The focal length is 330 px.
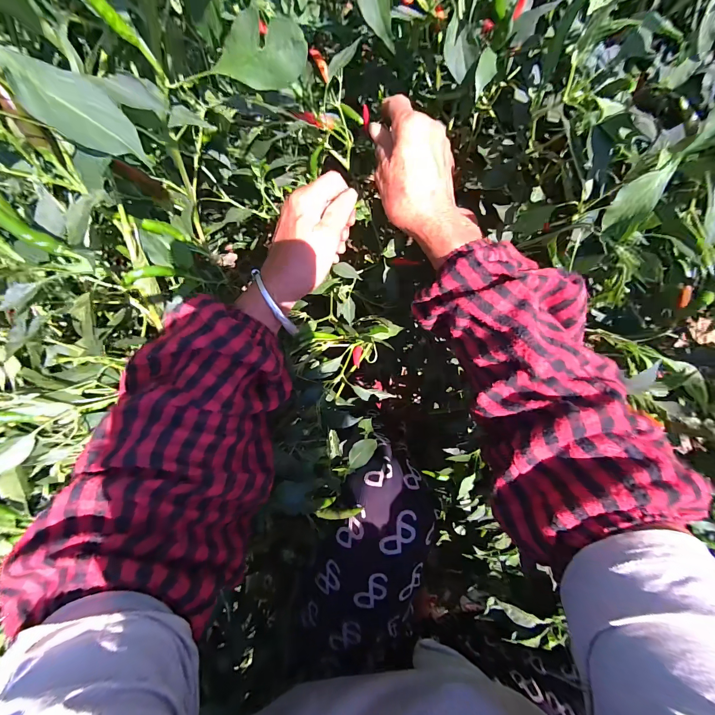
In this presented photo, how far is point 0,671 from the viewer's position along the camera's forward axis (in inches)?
6.62

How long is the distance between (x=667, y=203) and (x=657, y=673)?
0.247 m

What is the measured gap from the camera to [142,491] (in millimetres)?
207

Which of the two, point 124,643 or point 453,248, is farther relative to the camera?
point 453,248

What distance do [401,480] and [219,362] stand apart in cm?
19.1

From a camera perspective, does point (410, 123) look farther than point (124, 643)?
Yes

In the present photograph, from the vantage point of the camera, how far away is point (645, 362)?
265 millimetres

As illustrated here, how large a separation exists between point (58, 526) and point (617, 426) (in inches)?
13.72

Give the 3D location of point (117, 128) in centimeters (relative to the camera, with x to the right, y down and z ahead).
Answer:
(-10.5, -10.0, 14.3)

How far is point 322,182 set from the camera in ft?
0.939

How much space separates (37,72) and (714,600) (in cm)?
36.5

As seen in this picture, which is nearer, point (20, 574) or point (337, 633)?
point (20, 574)

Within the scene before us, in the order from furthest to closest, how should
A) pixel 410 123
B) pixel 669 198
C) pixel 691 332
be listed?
pixel 691 332
pixel 410 123
pixel 669 198

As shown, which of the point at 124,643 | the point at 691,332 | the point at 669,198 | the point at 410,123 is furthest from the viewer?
the point at 691,332

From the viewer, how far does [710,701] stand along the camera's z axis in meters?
0.131

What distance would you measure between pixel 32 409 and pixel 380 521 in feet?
0.919

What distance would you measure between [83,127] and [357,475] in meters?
0.294

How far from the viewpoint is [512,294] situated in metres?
0.233

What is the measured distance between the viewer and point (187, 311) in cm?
23.6

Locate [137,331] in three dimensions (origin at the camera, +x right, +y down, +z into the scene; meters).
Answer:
(-0.193, -0.023, 0.288)

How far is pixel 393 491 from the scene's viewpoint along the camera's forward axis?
0.972ft

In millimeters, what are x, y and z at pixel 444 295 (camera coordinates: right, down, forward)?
(72, -52, 275)

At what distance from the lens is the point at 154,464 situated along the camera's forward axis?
0.213 metres
